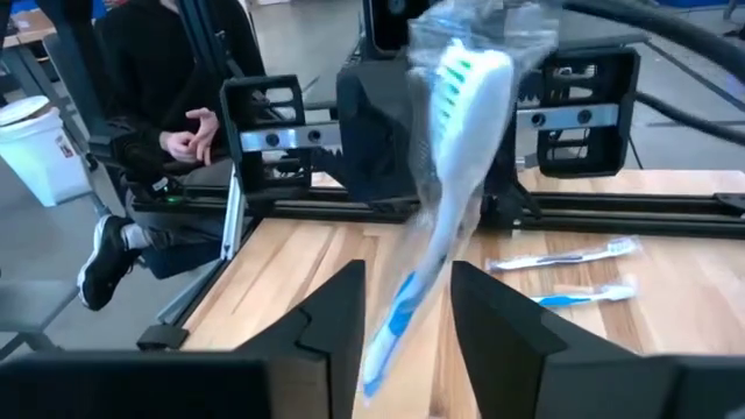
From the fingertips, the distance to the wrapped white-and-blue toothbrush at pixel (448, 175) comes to 3.7 cm.
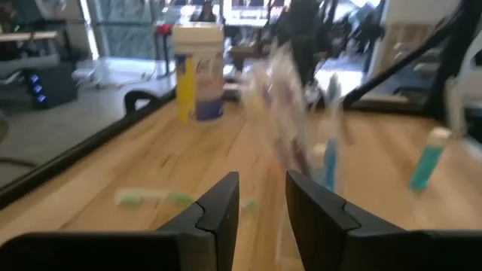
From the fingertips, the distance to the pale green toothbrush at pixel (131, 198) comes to 29.1 cm.
